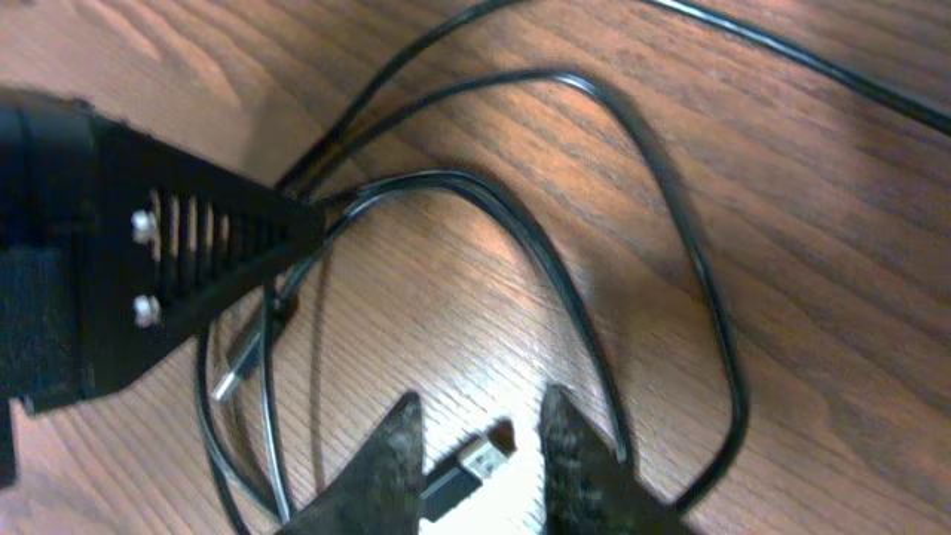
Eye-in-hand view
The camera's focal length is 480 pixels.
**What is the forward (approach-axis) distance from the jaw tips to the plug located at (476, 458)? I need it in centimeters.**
4.5 centimeters more.

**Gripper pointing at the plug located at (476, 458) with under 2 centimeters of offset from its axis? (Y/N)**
N

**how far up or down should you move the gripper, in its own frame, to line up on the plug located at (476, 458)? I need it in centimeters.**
It's 5.2 centimeters down in the gripper's frame.

